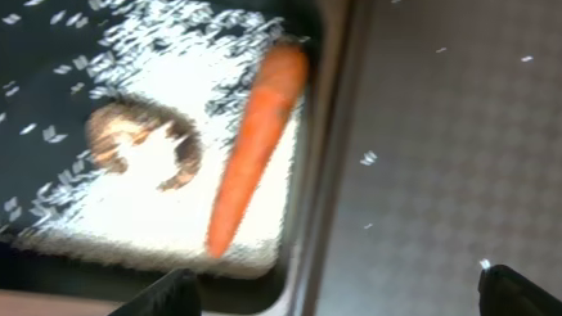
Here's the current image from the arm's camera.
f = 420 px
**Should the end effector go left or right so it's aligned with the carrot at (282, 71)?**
left

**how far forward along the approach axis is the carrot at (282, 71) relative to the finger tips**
15.6cm

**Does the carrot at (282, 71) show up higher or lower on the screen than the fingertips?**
higher

